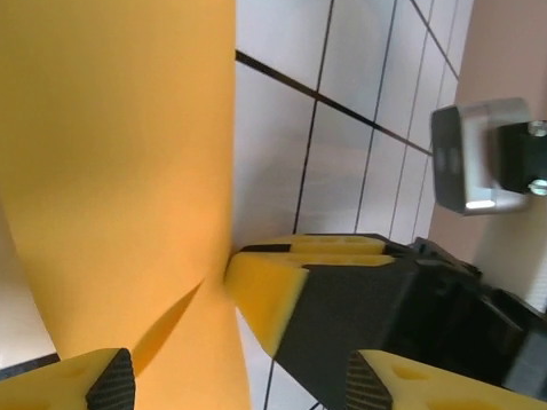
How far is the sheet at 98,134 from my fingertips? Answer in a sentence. Distance is 6.9 cm.
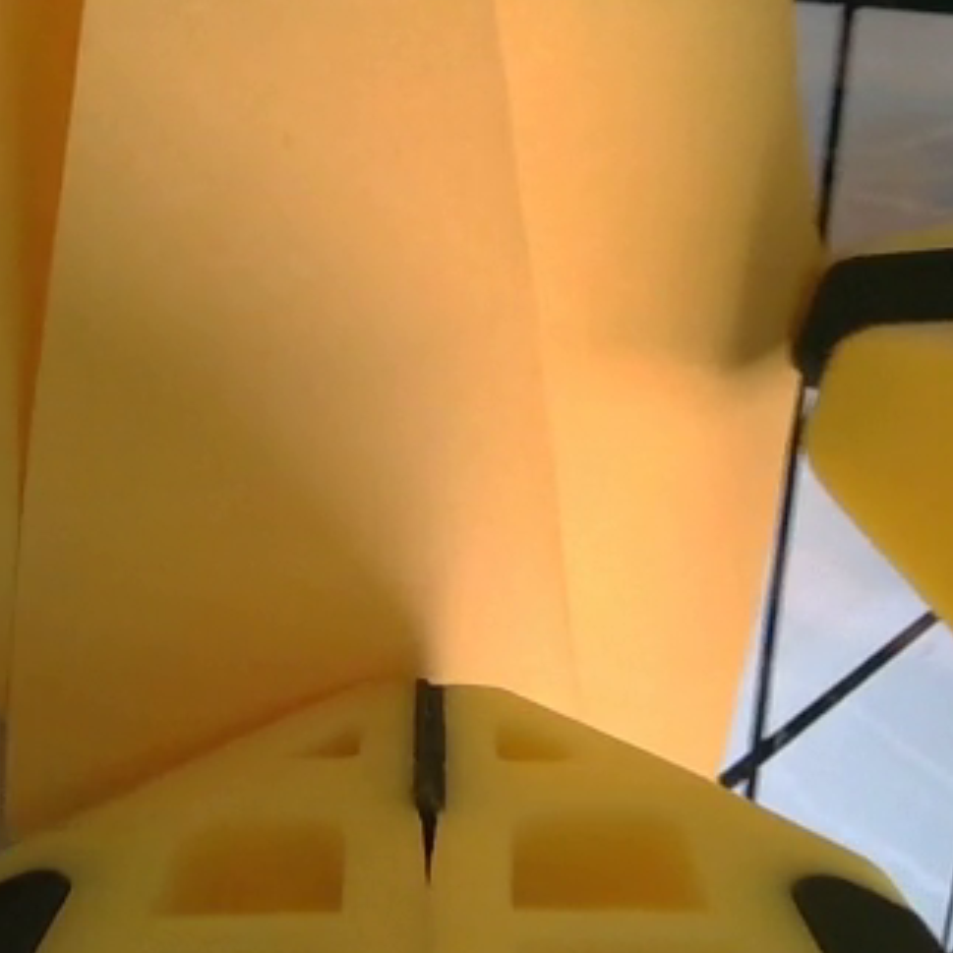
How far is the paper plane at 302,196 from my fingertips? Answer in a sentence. Distance is 4.6 cm.
